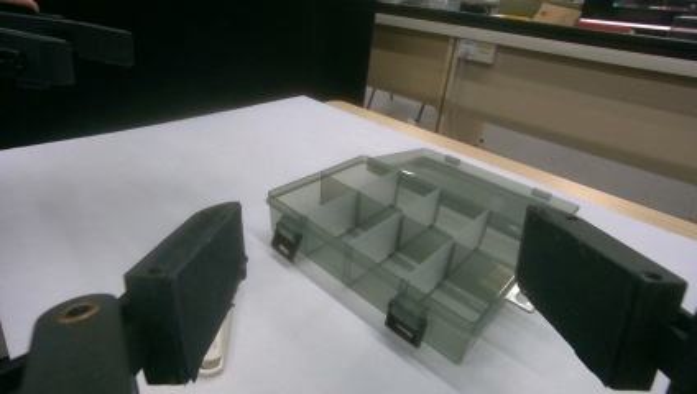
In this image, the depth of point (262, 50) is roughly 108.7 centimeters.
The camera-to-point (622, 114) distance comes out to 120.2 centimeters.
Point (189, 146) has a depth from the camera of 46.8 centimeters.
